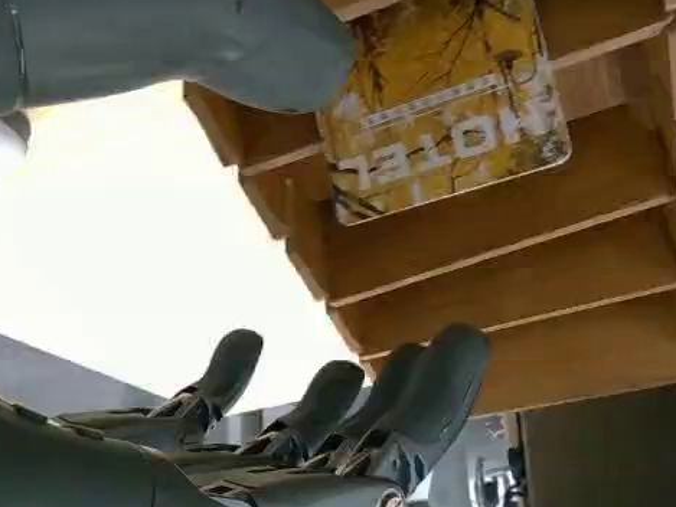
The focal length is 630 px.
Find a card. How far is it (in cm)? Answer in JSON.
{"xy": [443, 98], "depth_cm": 14.7}
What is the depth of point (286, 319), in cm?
48.4
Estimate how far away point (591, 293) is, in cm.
18.8
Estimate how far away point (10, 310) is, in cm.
41.4
